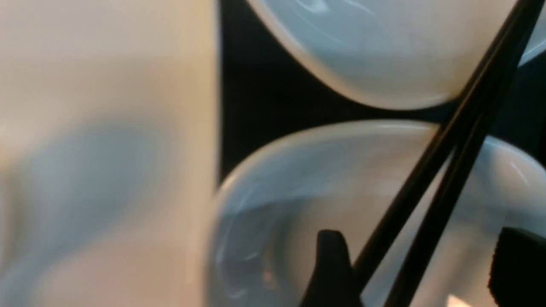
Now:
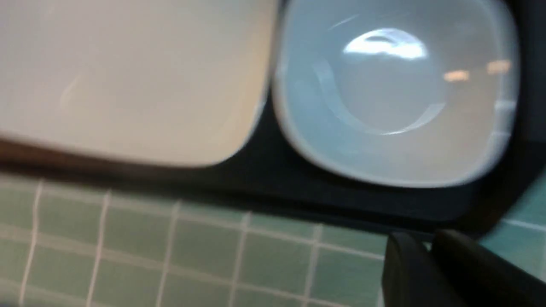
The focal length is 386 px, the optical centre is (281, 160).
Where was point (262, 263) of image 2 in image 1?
out of view
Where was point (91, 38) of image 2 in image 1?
out of view
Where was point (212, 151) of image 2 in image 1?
out of view
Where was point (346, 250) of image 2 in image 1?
out of view
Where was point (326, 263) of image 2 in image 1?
out of view
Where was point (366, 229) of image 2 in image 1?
out of view
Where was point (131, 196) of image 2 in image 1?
out of view
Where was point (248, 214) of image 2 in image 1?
out of view
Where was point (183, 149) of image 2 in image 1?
out of view
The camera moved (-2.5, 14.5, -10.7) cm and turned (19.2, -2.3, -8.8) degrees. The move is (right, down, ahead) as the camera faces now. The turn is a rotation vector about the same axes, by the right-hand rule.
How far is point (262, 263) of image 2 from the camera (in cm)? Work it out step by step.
In image 1: out of view, so can't triangulate
Estimated depth ≈ 25.9 cm
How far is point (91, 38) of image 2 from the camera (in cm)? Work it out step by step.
In image 1: out of view, so can't triangulate
Estimated depth ≈ 26.5 cm
